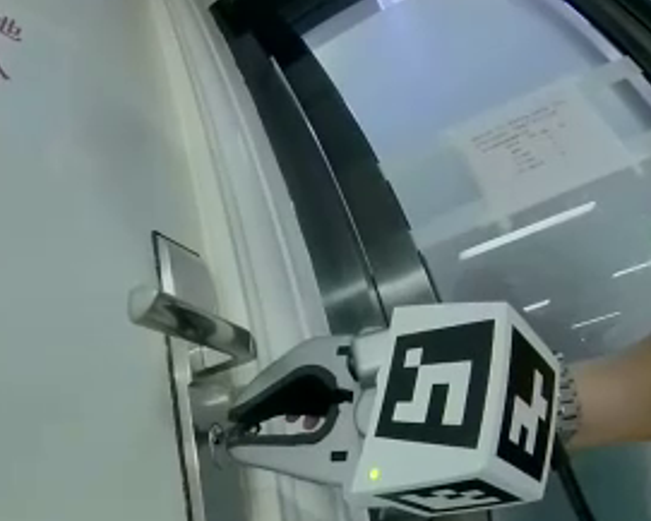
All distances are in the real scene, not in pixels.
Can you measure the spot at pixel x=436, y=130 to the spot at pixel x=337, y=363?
76.8 centimetres

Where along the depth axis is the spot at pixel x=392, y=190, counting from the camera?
85.8 centimetres

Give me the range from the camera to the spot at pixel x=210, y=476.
23.7 centimetres

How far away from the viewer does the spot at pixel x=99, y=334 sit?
20.8 centimetres

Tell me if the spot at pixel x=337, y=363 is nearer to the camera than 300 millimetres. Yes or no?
Yes

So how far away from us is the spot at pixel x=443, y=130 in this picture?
87.1 centimetres

